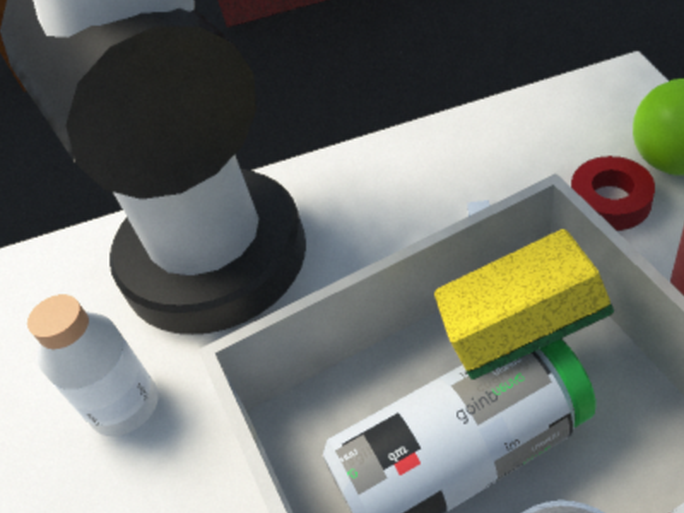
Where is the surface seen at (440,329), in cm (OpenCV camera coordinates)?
(6.9, 5.1, 52.7)

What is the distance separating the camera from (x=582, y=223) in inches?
19.10

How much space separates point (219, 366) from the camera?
0.452 metres

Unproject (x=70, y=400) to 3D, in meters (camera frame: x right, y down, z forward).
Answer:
(-0.166, 0.089, 0.492)

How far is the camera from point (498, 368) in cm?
42.5

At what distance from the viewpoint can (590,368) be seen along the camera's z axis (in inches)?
19.15

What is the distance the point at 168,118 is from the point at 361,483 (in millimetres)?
226

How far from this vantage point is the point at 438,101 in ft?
6.965

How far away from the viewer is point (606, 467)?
444 millimetres

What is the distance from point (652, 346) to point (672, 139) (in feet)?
0.545

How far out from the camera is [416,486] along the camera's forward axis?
0.400m

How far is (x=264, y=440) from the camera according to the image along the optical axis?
0.498 m

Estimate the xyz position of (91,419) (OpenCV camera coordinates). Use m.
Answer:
(-0.158, 0.104, 0.508)

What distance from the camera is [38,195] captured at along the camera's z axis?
7.014ft
